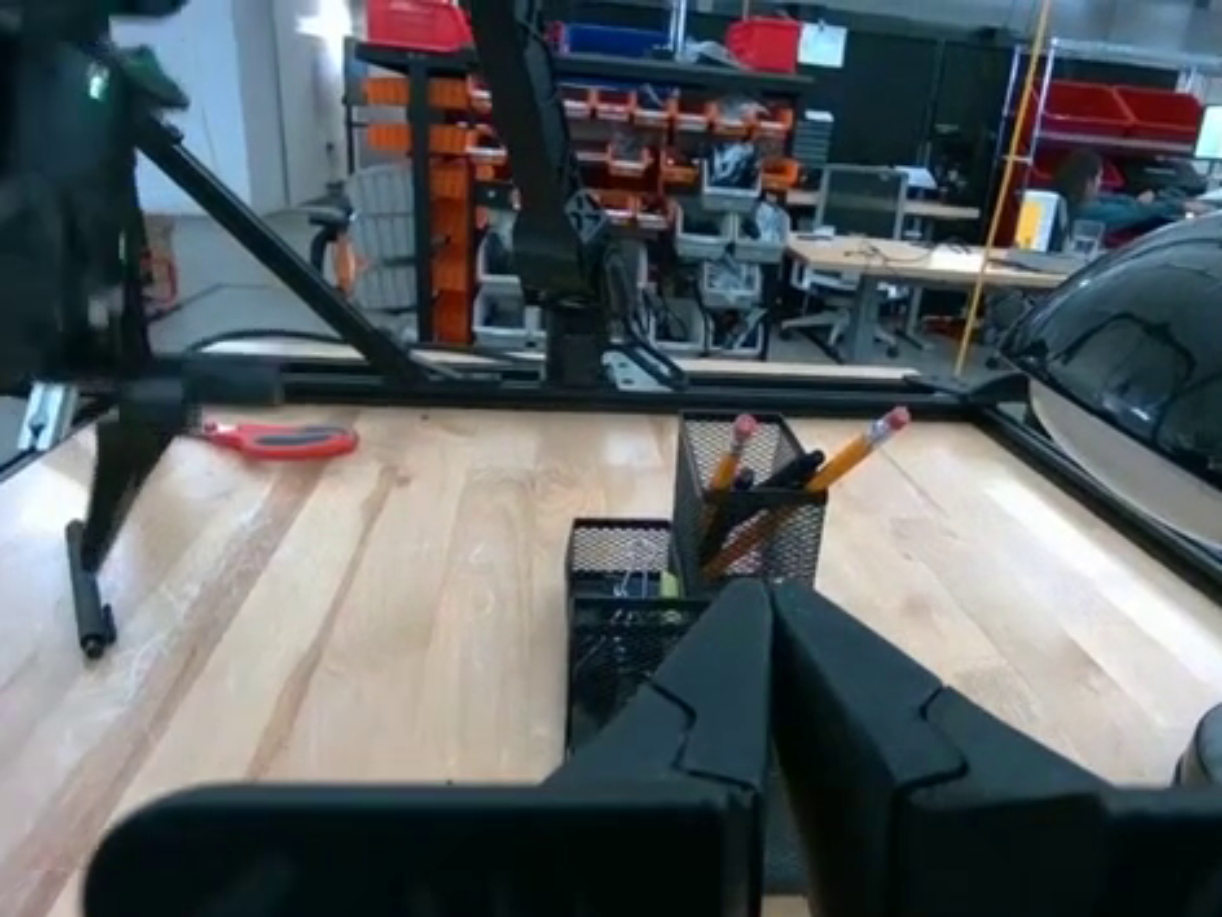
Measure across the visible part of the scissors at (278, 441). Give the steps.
True size ≈ 11.0 cm
Edges: (203, 439), (355, 444)
Size in the image = √((355 - 203)² + (444 - 439)²) = 152 px
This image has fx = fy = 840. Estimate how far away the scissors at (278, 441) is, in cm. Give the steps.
Distance from the camera = focal length · true size / size in the image = 840 · 11.0 / 152 = 60.8 cm
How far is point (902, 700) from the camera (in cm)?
7.0
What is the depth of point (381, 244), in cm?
254.0
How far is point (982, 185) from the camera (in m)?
3.843
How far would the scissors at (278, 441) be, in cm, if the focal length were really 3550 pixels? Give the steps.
Distance from the camera = focal length · true size / size in the image = 3550 · 11.0 / 152 = 256.9 cm
